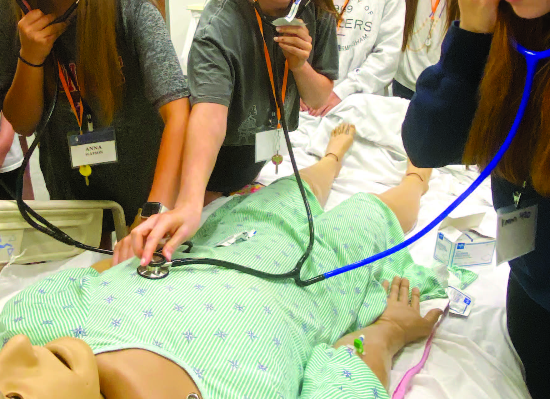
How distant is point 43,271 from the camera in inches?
56.7

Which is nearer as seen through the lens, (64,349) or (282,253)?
(64,349)

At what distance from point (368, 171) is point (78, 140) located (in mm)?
1321

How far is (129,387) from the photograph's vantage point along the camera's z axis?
87cm

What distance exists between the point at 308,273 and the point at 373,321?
212mm

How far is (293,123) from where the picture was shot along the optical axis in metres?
1.79

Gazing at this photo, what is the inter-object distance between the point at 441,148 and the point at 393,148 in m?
1.34

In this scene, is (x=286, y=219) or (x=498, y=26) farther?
(x=286, y=219)

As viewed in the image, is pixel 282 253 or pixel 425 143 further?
pixel 282 253

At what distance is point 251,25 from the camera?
1486 mm

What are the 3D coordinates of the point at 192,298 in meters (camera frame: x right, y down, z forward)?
(-0.17, 0.20, 1.07)

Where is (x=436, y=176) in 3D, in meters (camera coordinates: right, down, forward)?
(0.67, -0.10, 2.33)

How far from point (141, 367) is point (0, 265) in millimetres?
692

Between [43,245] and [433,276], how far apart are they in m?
1.12

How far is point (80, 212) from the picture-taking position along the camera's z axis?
1.52m

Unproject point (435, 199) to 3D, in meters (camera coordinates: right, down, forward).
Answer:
(0.62, 0.00, 2.17)

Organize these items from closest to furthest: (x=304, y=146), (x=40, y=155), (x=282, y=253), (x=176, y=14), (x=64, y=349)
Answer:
(x=64, y=349) → (x=282, y=253) → (x=40, y=155) → (x=304, y=146) → (x=176, y=14)

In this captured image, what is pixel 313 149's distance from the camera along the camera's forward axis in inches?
98.1

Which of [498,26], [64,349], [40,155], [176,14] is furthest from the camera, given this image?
[176,14]

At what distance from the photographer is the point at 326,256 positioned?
1481 mm

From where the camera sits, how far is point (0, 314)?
1035mm

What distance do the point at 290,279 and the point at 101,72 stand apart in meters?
0.72

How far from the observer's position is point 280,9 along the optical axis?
1519 mm
